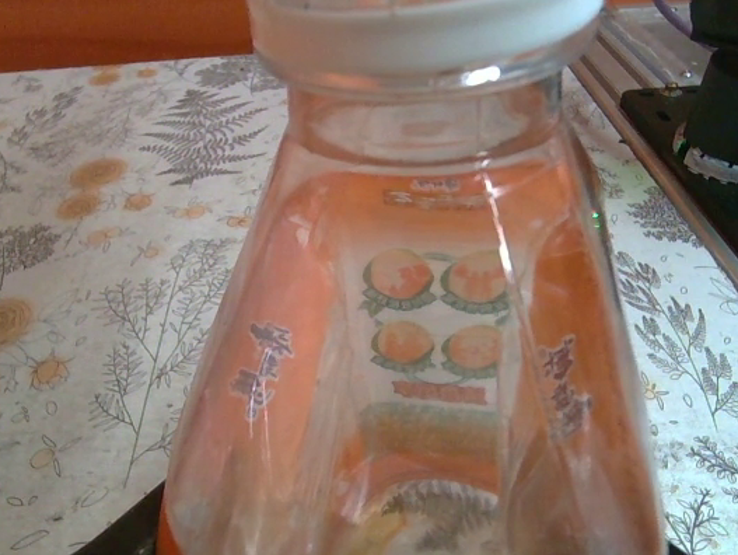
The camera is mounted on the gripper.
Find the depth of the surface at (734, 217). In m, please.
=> It's roughly 0.301 m from the lens.
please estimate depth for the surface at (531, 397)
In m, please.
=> 0.232 m, roughly.
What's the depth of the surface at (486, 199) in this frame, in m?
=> Roughly 0.314 m.
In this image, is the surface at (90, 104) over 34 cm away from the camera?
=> yes
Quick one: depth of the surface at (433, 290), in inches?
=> Around 10.7 in.
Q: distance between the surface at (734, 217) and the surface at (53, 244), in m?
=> Around 0.397 m, point to point.
